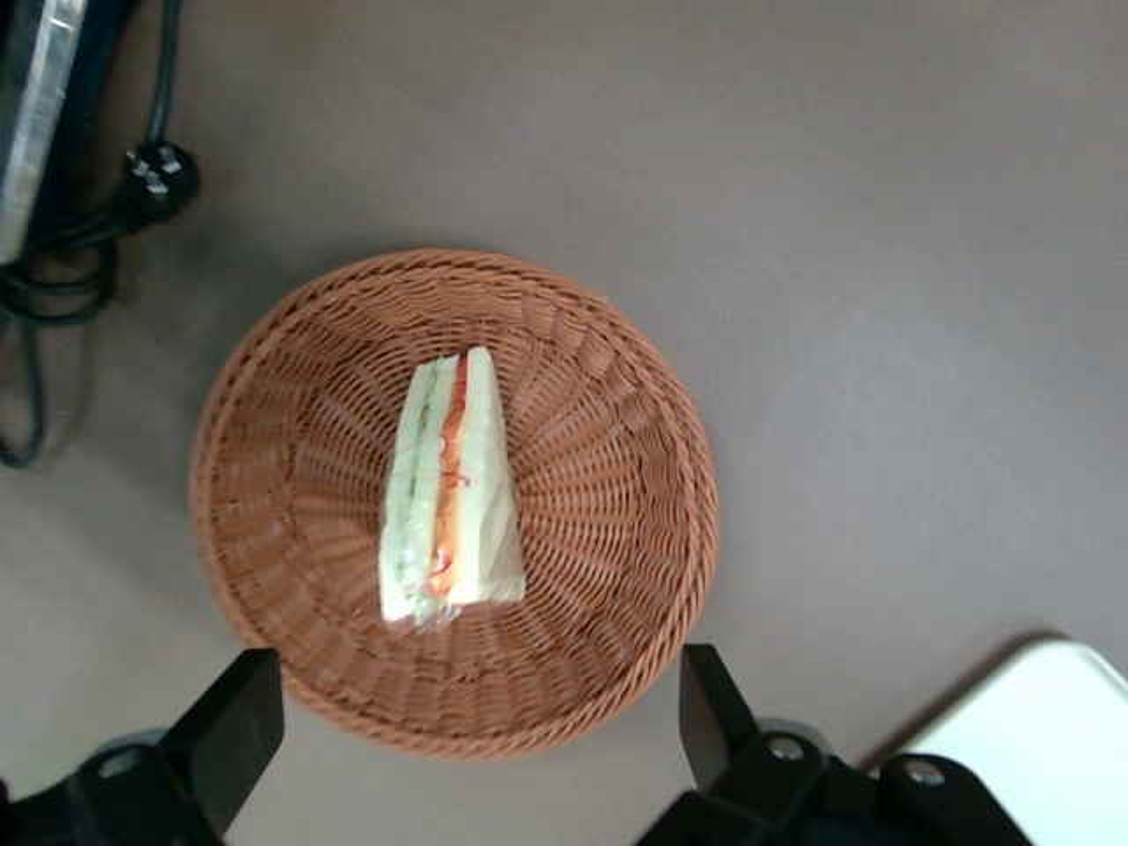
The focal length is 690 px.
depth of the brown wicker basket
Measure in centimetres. 40.9cm
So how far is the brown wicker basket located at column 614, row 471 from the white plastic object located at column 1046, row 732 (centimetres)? 32.8cm
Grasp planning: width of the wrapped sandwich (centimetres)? 6.4cm
